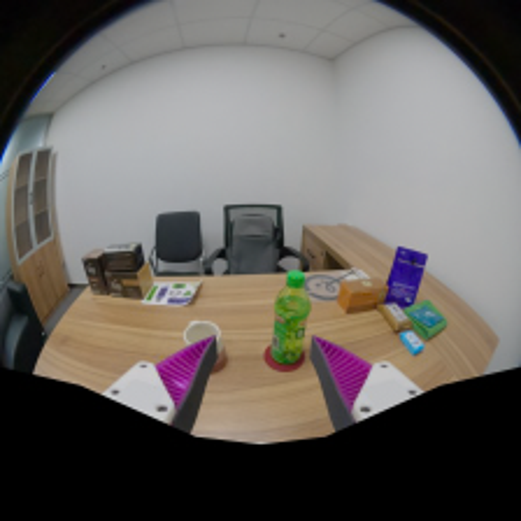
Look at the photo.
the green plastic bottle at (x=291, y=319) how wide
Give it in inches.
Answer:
Somewhere near 2.1 inches.
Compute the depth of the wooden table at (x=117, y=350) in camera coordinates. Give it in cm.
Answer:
About 36.0 centimetres.
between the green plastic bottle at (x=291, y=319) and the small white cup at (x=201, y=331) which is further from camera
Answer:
The small white cup, I'd say.
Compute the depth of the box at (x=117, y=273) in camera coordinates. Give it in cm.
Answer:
It's about 52.2 centimetres away.
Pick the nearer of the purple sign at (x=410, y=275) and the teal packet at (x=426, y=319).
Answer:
The nearer one is the teal packet.
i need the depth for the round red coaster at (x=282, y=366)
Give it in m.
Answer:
Somewhere near 0.380 metres.
